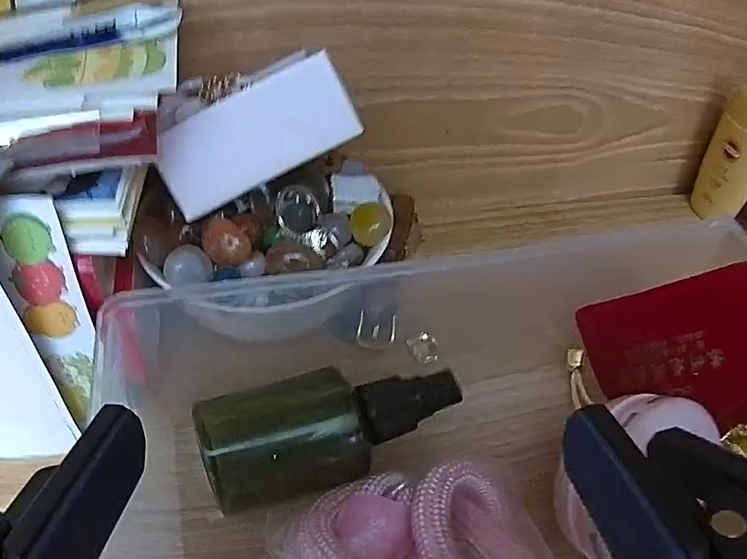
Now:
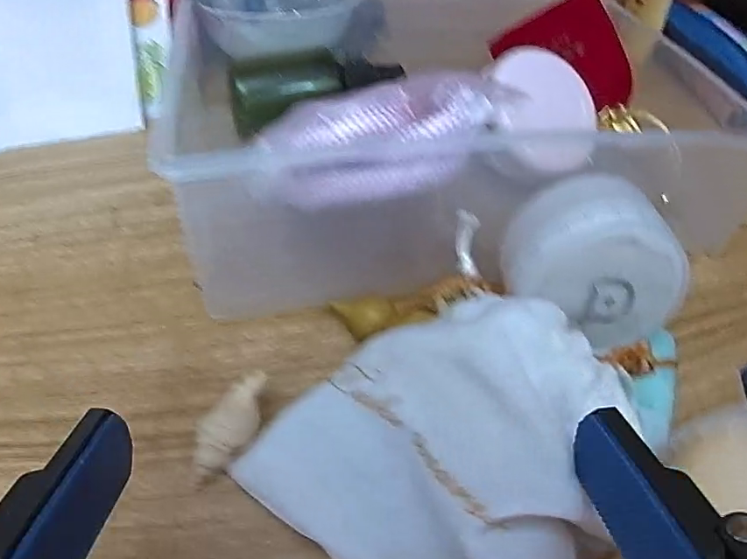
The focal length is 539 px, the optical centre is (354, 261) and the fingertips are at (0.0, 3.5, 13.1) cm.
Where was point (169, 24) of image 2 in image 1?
[93, 332]
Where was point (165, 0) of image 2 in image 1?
[81, 301]
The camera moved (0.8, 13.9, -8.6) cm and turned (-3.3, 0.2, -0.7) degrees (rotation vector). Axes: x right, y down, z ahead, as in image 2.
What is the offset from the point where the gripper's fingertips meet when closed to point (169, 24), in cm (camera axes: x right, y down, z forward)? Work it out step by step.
Match in image 1: (93, 332)
Lens distortion: too large to triangulate
Depth by eye ≈ 25.6 cm
Right of the camera ≈ -9.9 cm
Down from the camera ≈ -12.7 cm
From the fingertips = (right, down, depth) − fingertips = (-9.9, -12.7, 25.6) − (0.0, 3.5, 13.1) = (-9.9, -16.2, 12.5) cm
Between the fingers? no
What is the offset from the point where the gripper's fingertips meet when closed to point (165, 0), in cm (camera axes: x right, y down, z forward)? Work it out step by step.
Match in image 1: (81, 301)
Lens distortion: too large to triangulate
Depth by eye ≈ 24.6 cm
Right of the camera ≈ -9.9 cm
Down from the camera ≈ -13.7 cm
From the fingertips = (right, down, depth) − fingertips = (-9.9, -13.7, 24.6) − (0.0, 3.5, 13.1) = (-9.9, -17.2, 11.5) cm
Between the fingers? no
